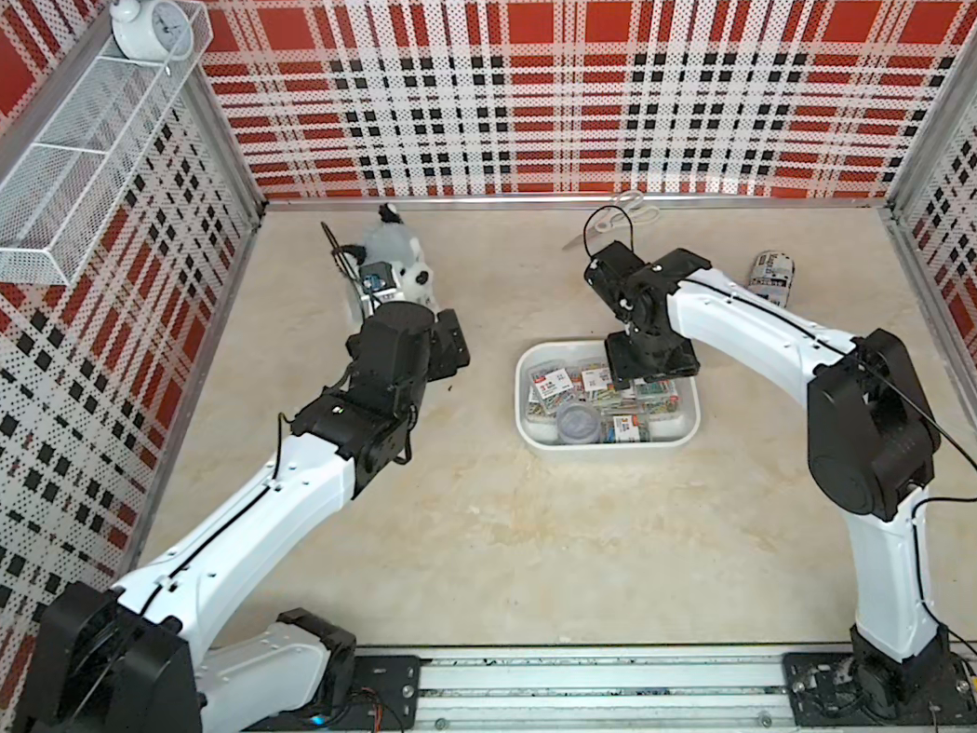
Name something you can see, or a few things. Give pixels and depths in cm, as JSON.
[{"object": "white alarm clock", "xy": [146, 26], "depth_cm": 81.1}, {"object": "aluminium base rail", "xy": [607, 724], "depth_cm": 74.1}, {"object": "white wire mesh shelf", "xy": [44, 226], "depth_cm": 69.5}]
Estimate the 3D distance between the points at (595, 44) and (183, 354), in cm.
79.6
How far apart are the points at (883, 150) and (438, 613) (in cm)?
102.4
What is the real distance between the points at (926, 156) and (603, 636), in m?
0.925
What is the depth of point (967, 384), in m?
1.050
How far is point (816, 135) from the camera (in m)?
1.196
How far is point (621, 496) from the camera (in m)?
0.897
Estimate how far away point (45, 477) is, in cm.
76.1
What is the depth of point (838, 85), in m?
1.107
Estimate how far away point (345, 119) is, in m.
1.153
